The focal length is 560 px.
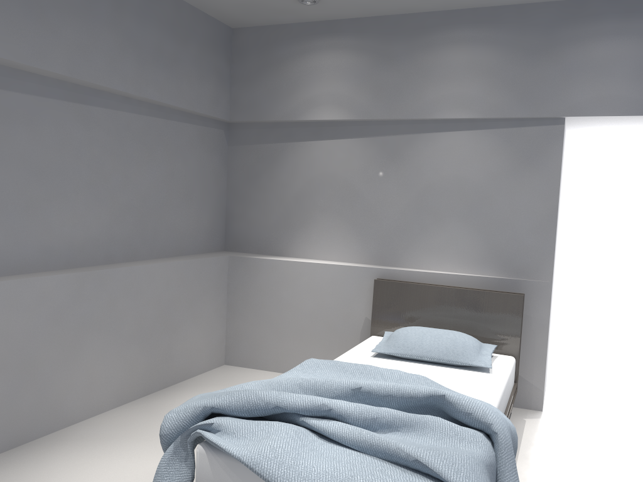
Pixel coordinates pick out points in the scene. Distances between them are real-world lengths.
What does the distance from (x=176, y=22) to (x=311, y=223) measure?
1.77 metres

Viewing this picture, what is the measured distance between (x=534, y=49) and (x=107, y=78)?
275cm

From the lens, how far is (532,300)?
3.81m

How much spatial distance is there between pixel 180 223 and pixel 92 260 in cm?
88

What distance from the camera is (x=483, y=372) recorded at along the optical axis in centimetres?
324

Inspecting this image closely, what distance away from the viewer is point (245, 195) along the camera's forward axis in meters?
4.73

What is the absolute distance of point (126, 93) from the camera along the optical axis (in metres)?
3.53

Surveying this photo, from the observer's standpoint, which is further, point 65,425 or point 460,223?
point 460,223

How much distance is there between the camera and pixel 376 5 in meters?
3.88

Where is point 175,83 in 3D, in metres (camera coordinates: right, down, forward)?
(-1.03, -1.12, 3.94)

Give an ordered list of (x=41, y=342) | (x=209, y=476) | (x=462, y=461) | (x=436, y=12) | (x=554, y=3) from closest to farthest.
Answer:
(x=462, y=461), (x=209, y=476), (x=41, y=342), (x=554, y=3), (x=436, y=12)

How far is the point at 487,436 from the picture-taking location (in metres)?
2.25

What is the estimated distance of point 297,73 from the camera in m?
4.37

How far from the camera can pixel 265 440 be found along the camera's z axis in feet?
6.65

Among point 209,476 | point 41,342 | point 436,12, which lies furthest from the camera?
point 436,12

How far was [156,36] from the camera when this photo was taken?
146 inches

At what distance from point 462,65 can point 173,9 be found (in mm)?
2046

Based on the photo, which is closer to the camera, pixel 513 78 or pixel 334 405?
pixel 334 405

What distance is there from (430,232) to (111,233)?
7.28 ft

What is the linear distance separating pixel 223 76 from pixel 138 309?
6.60ft

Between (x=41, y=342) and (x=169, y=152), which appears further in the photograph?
(x=169, y=152)

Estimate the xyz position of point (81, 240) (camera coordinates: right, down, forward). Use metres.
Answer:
(-1.47, 0.00, 3.41)

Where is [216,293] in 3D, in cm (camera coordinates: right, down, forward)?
(-83, 41, 440)
